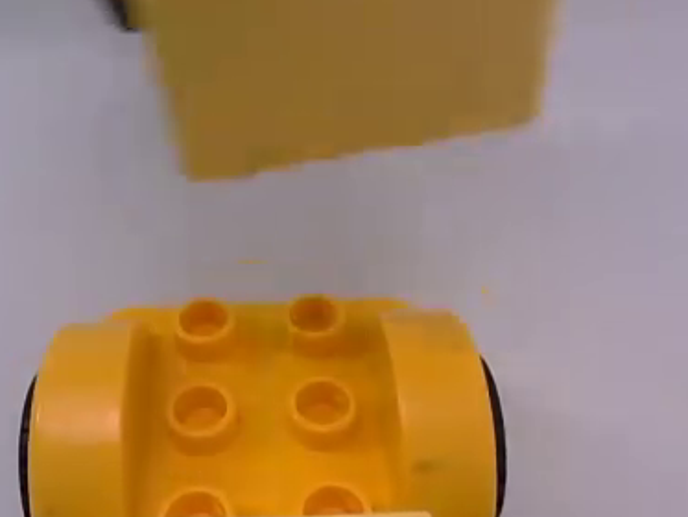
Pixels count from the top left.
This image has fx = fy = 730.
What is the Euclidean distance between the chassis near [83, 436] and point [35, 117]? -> 132 millimetres
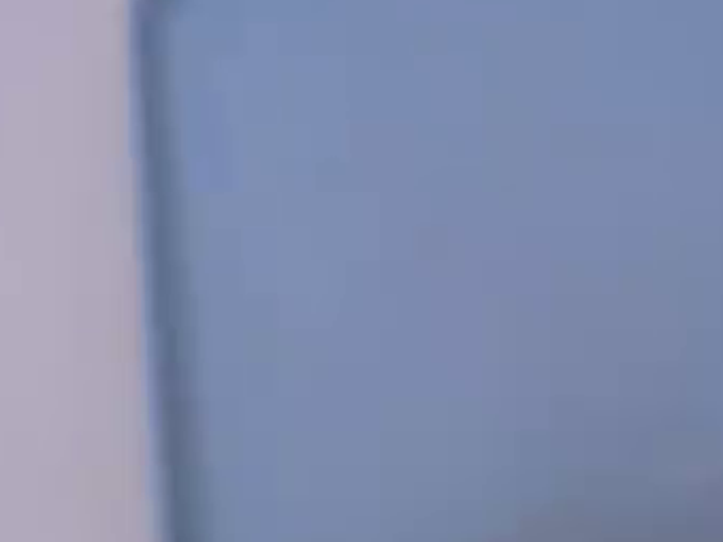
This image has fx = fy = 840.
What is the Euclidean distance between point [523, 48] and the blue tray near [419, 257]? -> 69 millimetres
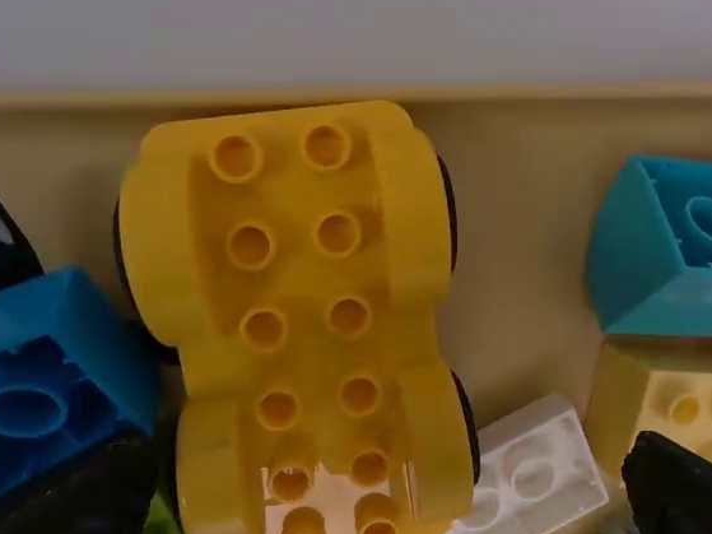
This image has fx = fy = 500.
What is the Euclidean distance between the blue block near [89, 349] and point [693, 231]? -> 122 millimetres
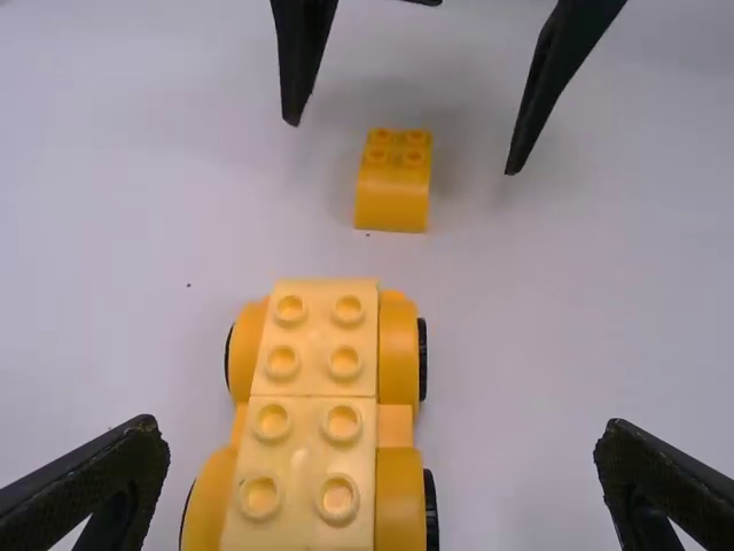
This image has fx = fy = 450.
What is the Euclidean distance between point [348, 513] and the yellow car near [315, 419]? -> 23 millimetres
